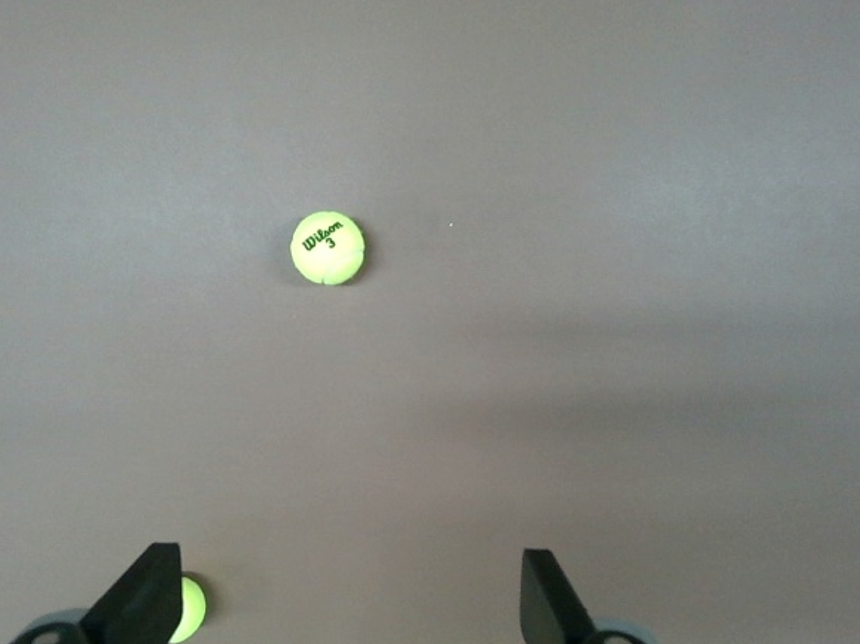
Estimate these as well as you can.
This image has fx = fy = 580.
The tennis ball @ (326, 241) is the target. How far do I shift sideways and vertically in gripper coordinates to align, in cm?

Move 4.6 cm to the left and 14.0 cm up.

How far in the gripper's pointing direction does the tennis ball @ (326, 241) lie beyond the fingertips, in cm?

36.7 cm.

